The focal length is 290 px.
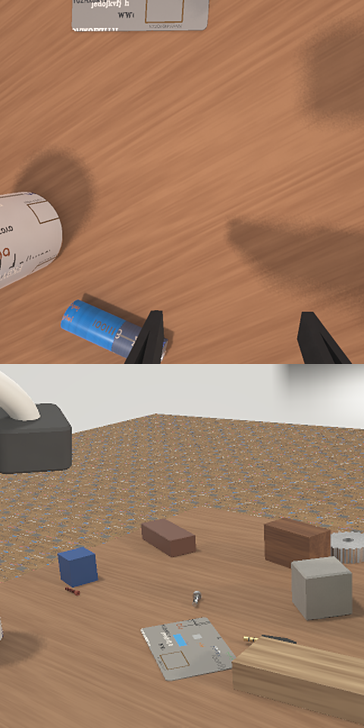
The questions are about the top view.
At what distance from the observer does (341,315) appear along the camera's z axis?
154 mm

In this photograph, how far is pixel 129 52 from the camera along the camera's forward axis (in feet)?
0.578

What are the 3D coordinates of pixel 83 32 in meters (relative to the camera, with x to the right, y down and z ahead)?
(-0.061, -0.093, 0.183)

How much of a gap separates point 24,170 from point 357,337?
0.231 metres

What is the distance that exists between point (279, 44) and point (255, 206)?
9.0 centimetres

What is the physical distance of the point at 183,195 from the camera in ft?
0.571

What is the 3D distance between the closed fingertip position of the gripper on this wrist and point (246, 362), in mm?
99

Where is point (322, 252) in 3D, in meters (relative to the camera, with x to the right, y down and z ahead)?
(0.078, 0.039, 0.154)

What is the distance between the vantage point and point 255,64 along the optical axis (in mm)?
156

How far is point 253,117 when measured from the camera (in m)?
0.159

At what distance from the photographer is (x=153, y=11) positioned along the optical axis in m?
0.169

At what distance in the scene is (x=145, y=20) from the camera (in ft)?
0.560

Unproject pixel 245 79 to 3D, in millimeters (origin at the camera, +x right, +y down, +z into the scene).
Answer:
(36, -58, 158)

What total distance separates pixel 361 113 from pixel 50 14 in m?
0.196

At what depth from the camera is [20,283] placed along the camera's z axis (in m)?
0.212

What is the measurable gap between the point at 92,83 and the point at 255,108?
0.337ft

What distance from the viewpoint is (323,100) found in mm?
148

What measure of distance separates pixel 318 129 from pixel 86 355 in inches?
8.23

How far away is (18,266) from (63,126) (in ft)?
0.287
